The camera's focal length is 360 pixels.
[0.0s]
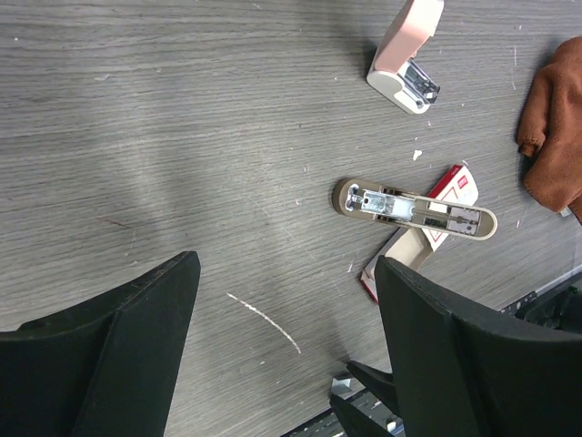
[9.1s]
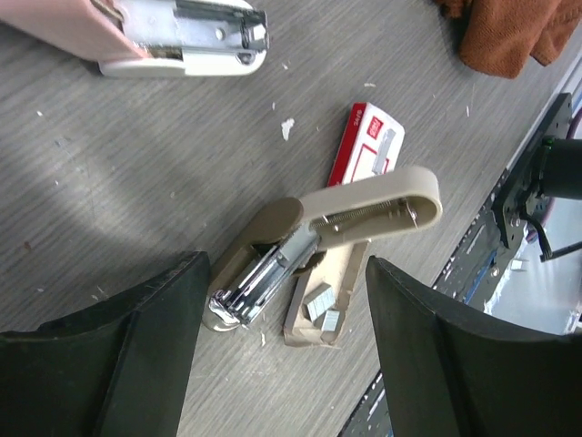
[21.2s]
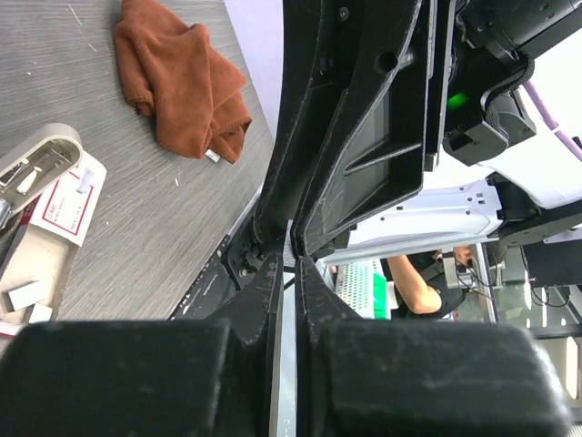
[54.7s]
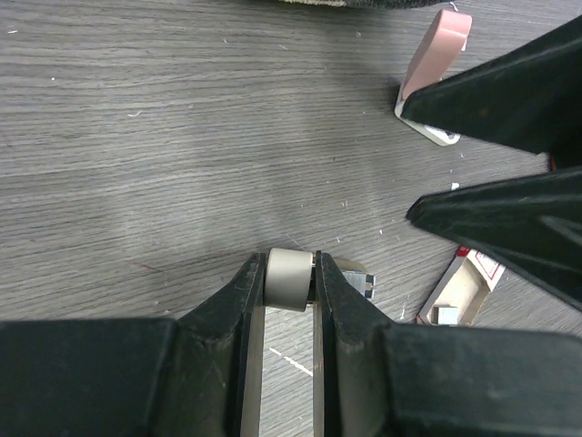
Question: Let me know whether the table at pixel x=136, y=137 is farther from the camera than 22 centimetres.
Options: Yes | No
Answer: No

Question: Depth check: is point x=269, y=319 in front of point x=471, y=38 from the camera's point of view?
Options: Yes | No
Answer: Yes

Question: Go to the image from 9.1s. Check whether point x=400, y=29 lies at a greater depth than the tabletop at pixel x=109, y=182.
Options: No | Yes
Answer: Yes

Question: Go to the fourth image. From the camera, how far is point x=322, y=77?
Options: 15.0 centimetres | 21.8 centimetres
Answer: 21.8 centimetres

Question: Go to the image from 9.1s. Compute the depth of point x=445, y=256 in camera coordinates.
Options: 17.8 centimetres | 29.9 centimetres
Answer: 29.9 centimetres

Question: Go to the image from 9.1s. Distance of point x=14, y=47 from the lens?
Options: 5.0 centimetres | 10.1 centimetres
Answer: 10.1 centimetres

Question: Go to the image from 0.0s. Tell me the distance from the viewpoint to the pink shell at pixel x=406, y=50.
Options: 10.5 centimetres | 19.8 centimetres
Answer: 19.8 centimetres

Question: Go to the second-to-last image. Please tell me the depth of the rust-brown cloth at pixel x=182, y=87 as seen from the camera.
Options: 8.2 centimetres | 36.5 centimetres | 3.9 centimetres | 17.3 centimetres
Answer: 36.5 centimetres

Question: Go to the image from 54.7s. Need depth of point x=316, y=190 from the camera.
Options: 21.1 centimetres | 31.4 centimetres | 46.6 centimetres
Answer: 21.1 centimetres

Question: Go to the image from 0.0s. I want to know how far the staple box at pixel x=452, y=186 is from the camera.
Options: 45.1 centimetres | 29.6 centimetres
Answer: 29.6 centimetres

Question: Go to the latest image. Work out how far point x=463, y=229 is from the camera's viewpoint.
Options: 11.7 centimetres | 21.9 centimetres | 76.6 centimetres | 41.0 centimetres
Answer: 11.7 centimetres

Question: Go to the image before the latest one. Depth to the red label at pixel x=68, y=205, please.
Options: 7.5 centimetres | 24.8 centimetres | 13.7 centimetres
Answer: 24.8 centimetres

